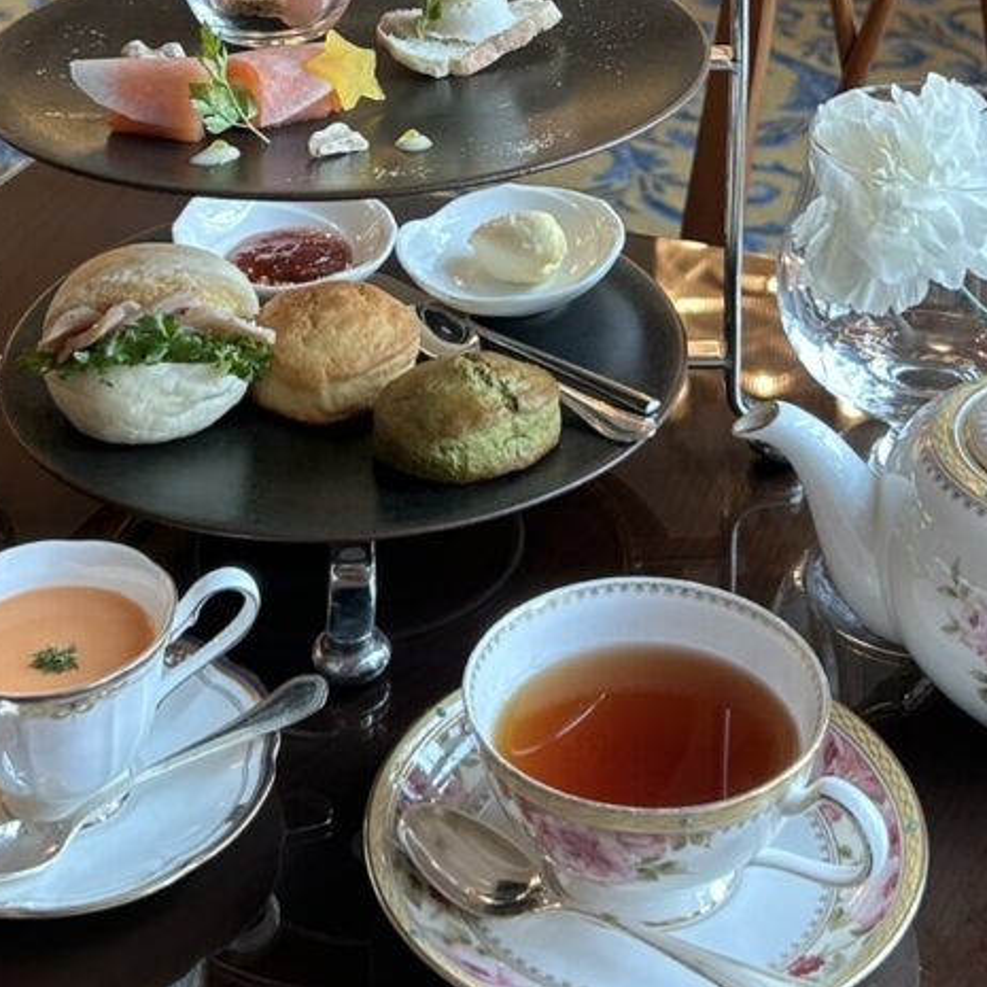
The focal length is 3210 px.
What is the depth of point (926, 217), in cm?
102.7
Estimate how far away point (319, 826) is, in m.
0.926
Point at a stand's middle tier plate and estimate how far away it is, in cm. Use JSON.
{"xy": [459, 119], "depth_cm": 102.4}
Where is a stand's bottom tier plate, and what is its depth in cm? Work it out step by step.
Pixel: (340, 459)
Opposite edges: (54, 474), (680, 389)
Apparent size = sqrt((680 - 54)^2 + (474 - 389)^2) = 632 px
True size: about 20.1 cm
Distance = focal length * true size / apparent size = 3210 * 20.1 / 632 = 102.1 cm
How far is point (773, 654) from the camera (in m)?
0.901
